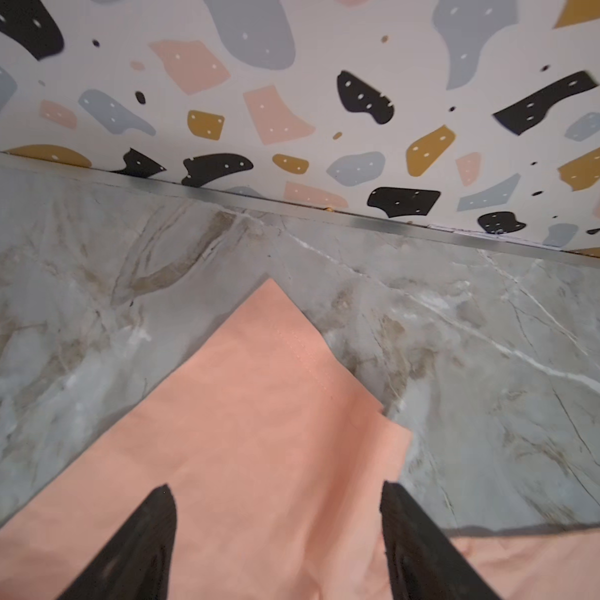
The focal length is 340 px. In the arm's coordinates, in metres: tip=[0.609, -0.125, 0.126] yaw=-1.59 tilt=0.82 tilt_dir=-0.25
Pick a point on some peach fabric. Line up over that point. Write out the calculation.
Peach fabric: pixel (270, 442)
Going straight down, the gripper lands at: (231, 472)
Error right in the picture ≈ 0.023 m
Error up in the picture ≈ 0.015 m
Picture right, in the arm's axes = (cos(yaw), sin(yaw)) = (cos(-1.59), sin(-1.59)) = (-0.019, -1.000)
Picture up, in the arm's axes = (-sin(yaw), cos(yaw)) = (1.000, -0.019)
Move = error right × picture right + error up × picture up = 0.023 × (-0.019, -1.000) + 0.015 × (1.000, -0.019) = (0.015, -0.023) m
Target = tip + move = (0.609, -0.125) + (0.015, -0.023) = (0.624, -0.148) m
Distance to move = √(0.015² + (-0.023)²) = 0.027 m
Lined up already (within 0.02 m)? 0.027 ≥ 0.02, so no
